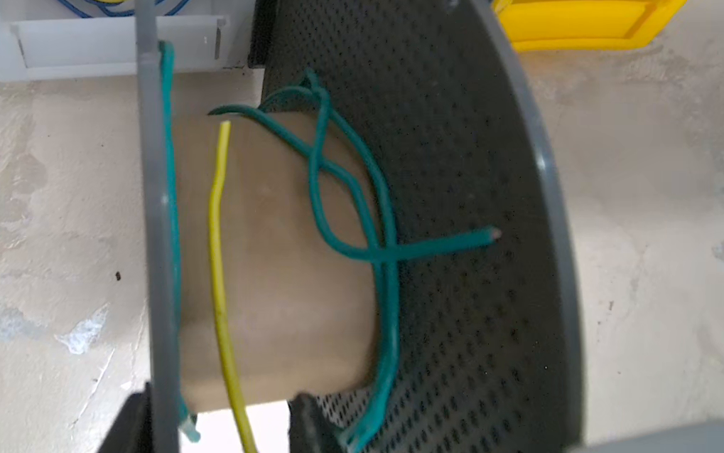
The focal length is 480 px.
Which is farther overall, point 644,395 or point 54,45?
point 644,395

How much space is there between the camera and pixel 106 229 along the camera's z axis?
0.230m

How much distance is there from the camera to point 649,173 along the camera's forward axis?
0.379 meters

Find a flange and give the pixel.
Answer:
[157, 195]

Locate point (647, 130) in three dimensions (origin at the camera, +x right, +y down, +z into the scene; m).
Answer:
(0.180, -0.064, 0.376)

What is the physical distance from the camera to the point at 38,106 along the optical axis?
0.684 feet

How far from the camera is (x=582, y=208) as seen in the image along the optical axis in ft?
1.176

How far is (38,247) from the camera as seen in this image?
215 mm

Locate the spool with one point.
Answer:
[454,219]

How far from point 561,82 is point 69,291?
0.323m

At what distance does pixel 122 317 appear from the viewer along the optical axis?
0.238 metres

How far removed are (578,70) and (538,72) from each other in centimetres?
3.0

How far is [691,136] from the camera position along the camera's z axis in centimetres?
39.2

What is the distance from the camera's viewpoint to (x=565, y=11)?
286 millimetres

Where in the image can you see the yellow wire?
(217, 256)

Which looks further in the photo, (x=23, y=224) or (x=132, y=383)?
(x=132, y=383)

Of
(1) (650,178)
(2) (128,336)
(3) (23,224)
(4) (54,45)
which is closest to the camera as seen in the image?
(4) (54,45)

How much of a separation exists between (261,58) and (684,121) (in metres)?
0.302

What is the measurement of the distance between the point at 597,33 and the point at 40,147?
318 millimetres

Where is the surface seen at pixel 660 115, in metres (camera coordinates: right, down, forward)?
(0.189, -0.074, 0.380)
